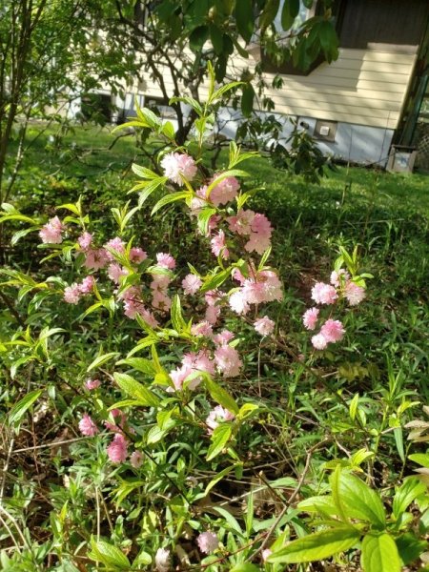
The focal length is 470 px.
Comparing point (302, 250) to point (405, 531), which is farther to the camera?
point (302, 250)

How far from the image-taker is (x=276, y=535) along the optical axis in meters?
1.32

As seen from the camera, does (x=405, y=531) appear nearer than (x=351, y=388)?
Yes

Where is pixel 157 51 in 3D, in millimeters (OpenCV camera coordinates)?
(-477, -1970, 3922)

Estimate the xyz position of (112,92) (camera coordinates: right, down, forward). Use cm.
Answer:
(-80, -151, 365)

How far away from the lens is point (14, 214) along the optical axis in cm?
144

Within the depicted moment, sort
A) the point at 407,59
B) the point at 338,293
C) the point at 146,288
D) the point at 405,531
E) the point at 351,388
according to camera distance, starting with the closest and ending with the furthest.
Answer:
the point at 405,531
the point at 338,293
the point at 351,388
the point at 146,288
the point at 407,59

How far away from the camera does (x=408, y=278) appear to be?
2.91m

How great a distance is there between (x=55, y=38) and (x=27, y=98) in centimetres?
47

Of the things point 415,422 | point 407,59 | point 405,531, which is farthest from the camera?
point 407,59

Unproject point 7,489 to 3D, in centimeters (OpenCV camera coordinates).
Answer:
(-70, 69, 158)

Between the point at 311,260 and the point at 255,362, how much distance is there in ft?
4.54

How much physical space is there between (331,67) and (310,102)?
2.31 ft

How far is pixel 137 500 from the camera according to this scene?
5.00ft

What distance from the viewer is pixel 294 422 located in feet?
5.99

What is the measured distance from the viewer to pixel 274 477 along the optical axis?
1673 mm

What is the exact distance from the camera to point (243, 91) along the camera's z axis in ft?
7.70

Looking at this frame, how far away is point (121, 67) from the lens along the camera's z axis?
3486 mm

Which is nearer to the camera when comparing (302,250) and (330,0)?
(330,0)

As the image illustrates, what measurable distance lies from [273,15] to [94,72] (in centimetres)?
191

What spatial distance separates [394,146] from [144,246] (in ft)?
20.7

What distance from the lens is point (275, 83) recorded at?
4141 mm

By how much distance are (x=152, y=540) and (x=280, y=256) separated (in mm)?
2016
